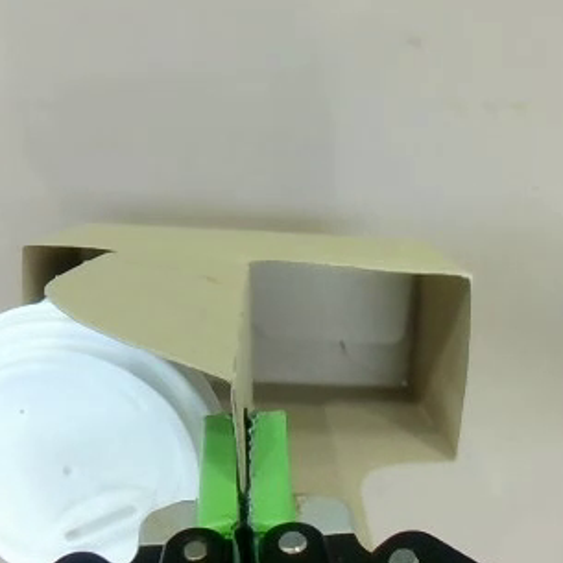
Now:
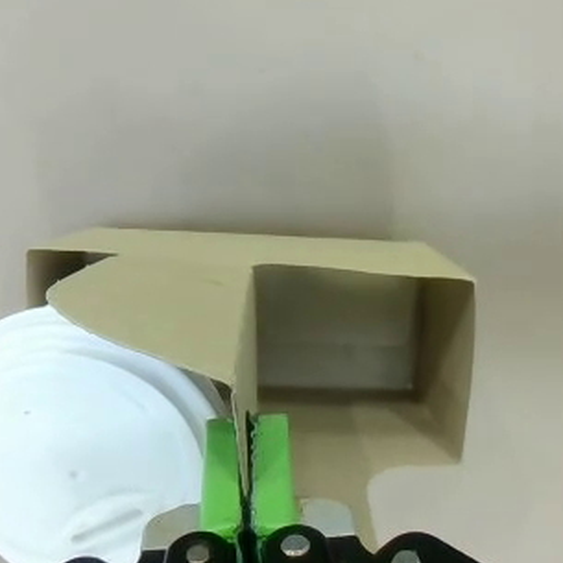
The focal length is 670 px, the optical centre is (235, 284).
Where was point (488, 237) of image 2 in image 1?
[562, 325]
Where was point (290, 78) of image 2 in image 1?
[433, 199]
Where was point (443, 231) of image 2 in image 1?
[532, 321]
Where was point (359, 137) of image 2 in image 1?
[479, 248]
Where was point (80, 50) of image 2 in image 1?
[267, 162]
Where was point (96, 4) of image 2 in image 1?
[282, 123]
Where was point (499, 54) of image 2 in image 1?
out of view
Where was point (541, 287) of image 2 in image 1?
out of view
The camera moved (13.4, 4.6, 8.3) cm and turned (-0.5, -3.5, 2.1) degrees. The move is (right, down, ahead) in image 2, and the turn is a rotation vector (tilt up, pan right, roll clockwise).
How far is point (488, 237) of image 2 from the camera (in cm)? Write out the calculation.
In image 1: (562, 325)
Lens distortion: too large to triangulate
Depth by eye ≈ 38.2 cm
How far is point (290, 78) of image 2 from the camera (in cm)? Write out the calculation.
In image 1: (433, 199)
Lens distortion: too large to triangulate
Depth by eye ≈ 36.7 cm
